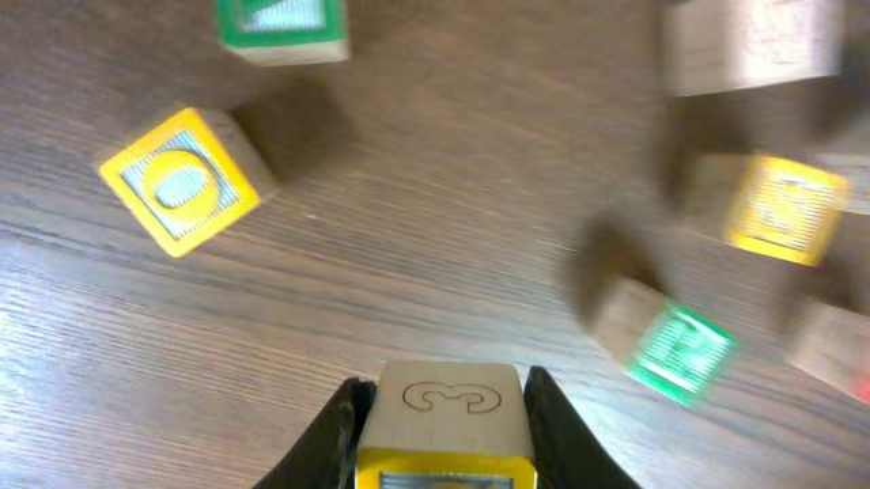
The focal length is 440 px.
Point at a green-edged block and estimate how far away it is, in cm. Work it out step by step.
Pixel: (684, 351)
Opposite edges: (659, 390), (703, 318)
Span in pixels = sqrt((703 - 659)**2 + (390 - 318)**2) = 84 px
Actual span ~ 2.9 cm
Depth = focal length * actual span / span in pixels = 440 * 2.9 / 84 = 15.2 cm
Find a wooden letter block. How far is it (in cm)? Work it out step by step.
Pixel: (445, 439)
Opposite edges: (366, 425), (528, 425)
Span in pixels = 528 - 366 = 162 px
Actual span ~ 2.8 cm
Depth = focal length * actual span / span in pixels = 440 * 2.8 / 162 = 7.6 cm
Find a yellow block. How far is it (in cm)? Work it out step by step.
Pixel: (793, 197)
Opposite edges: (739, 195), (835, 227)
Span in pixels = sqrt((835 - 739)**2 + (227 - 195)**2) = 101 px
Actual span ~ 3.5 cm
Depth = focal length * actual span / span in pixels = 440 * 3.5 / 101 = 15.2 cm
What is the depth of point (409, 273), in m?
0.16
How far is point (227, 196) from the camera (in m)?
0.12
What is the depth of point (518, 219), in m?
0.16
